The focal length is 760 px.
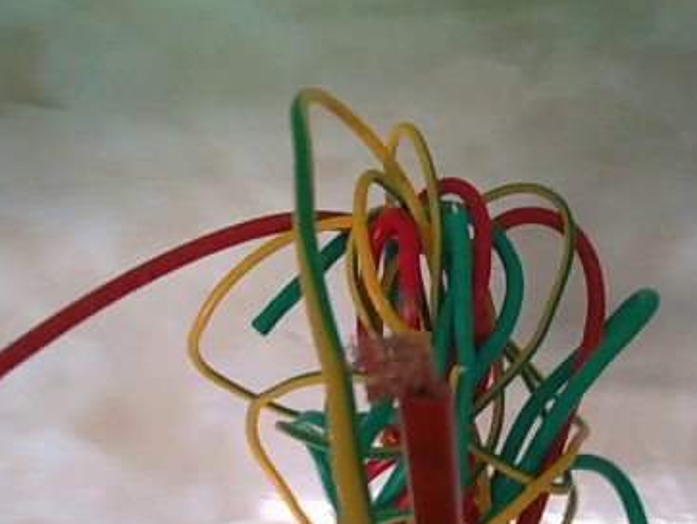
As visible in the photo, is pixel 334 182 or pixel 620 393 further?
pixel 334 182

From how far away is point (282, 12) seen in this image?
0.700 feet

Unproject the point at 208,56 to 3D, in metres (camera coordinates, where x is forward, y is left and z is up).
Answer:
(0.224, 0.039, 0.057)

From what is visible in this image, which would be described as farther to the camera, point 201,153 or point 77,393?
point 77,393

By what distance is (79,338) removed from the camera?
0.828 feet

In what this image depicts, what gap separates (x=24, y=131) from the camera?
0.826 ft

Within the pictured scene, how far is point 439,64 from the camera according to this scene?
0.197m

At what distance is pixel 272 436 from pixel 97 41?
0.128 metres

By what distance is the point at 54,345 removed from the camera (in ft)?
0.841

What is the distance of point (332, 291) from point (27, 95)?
116 millimetres

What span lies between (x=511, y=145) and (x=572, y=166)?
0.055 ft

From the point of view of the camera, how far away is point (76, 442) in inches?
10.15

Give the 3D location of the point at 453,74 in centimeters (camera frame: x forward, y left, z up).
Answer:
(19.6, -2.7, 4.8)

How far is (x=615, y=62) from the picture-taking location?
18.0 cm

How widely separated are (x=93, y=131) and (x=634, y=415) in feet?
0.583

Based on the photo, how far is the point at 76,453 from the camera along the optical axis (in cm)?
25.8

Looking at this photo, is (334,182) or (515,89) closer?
(515,89)
